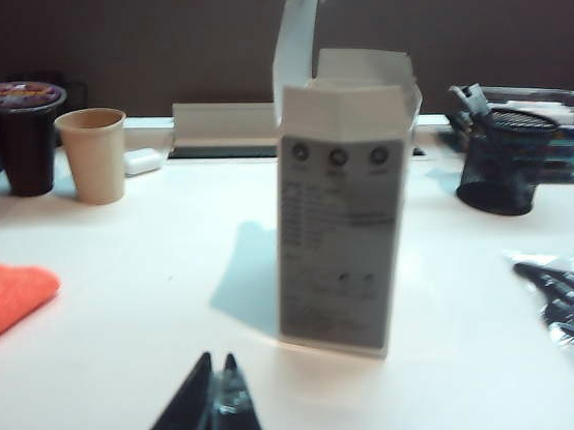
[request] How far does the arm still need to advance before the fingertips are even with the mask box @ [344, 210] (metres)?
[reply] ~0.177 m
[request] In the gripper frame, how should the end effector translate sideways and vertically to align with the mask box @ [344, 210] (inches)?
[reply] right: 2.2 in and down: 2.9 in
